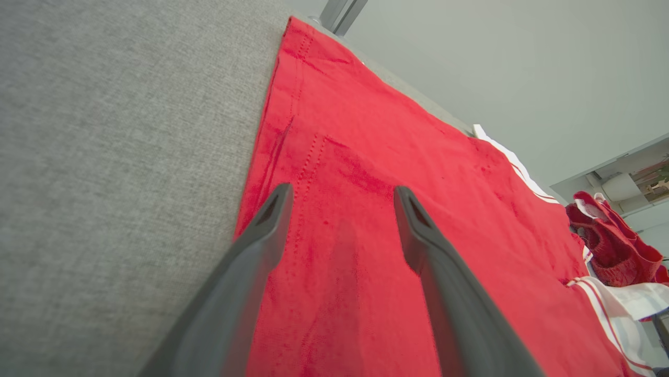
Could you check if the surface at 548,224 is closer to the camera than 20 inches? Yep
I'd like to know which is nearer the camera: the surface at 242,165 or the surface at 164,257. The surface at 164,257
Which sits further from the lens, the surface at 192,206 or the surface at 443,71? The surface at 443,71
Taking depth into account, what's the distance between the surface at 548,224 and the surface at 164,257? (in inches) 13.5 inches
